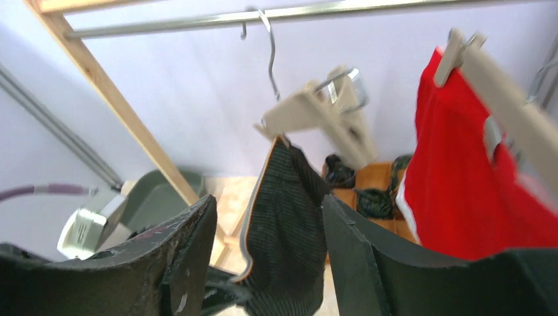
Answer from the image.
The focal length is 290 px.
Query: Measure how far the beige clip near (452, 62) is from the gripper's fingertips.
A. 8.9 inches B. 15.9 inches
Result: A
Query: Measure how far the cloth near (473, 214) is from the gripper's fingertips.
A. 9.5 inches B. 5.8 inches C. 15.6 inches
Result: A
